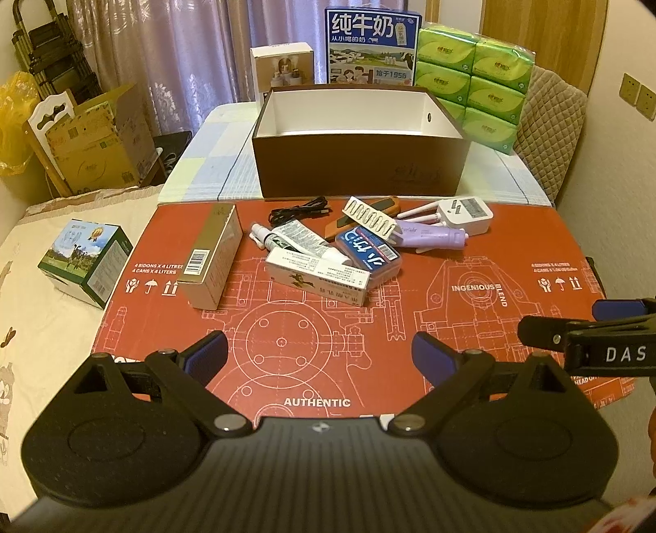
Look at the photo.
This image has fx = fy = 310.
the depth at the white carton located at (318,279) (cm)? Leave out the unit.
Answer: 36.0
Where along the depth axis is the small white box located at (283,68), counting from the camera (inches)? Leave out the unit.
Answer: 22.6
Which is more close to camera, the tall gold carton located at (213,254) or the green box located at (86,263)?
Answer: tall gold carton
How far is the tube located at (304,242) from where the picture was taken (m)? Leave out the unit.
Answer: 0.429
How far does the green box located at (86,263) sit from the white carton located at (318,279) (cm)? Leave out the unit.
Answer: 65.5
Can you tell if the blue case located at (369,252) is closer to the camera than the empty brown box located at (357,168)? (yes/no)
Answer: Yes.
